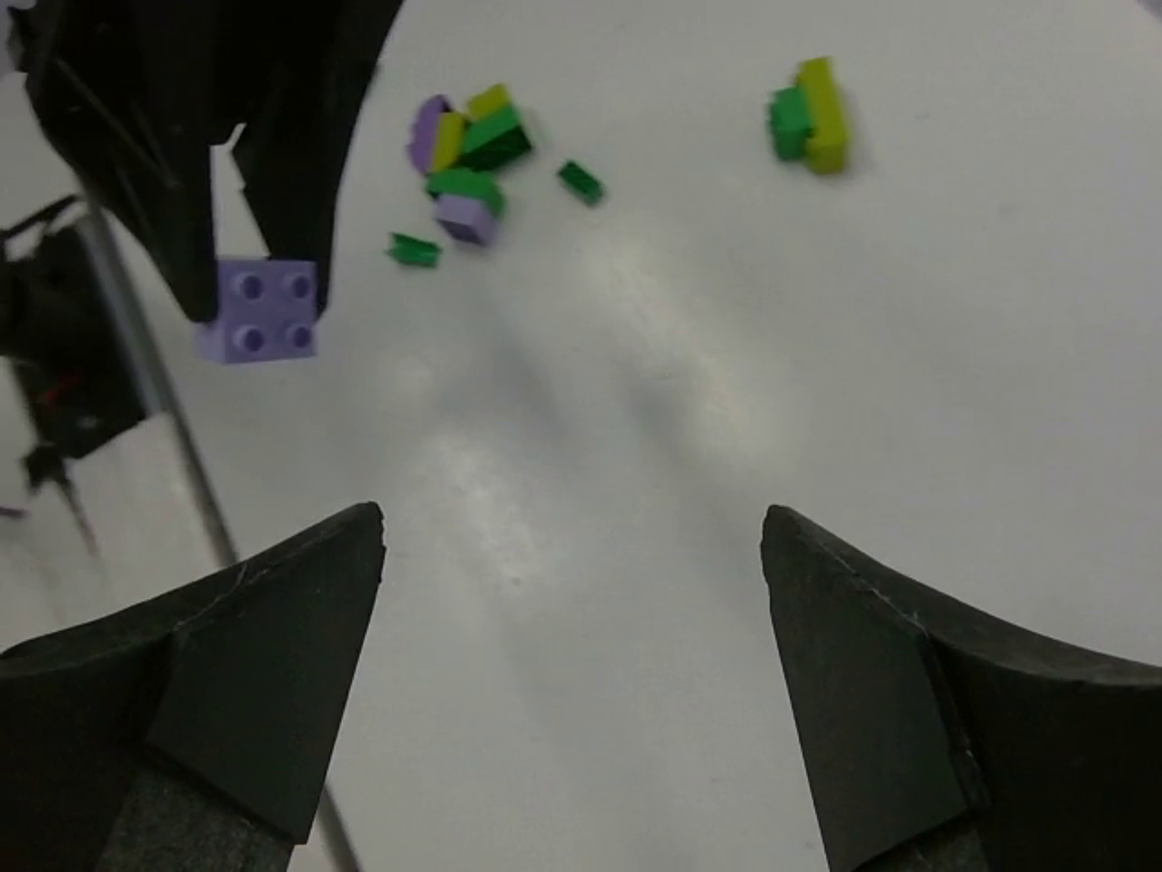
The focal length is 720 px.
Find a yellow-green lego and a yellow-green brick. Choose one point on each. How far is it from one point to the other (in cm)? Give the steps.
Yellow-green lego: at (491, 100), depth ≈ 49.8 cm
Yellow-green brick: at (825, 100), depth ≈ 44.0 cm
Difference in the image plane ≈ 21.8 cm
Depth difference = 49.8 - 44.0 = 5.8 cm
Distance = √(difference in the image plane² + depth difference²) = √(21.8² + 5.8²) = 22.6 cm
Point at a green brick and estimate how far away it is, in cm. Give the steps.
Location: (494, 140)
Edge pixels: (459, 161), (521, 126)
Span in pixels = √((521 - 459)² + (161 - 126)²) = 71 px
Real span ≈ 4.9 cm
Depth = focal length · real span / span in pixels = 720 · 4.9 / 71 = 49.7 cm
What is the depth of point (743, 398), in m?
0.442
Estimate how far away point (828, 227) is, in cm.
45.3
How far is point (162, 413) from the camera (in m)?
0.535
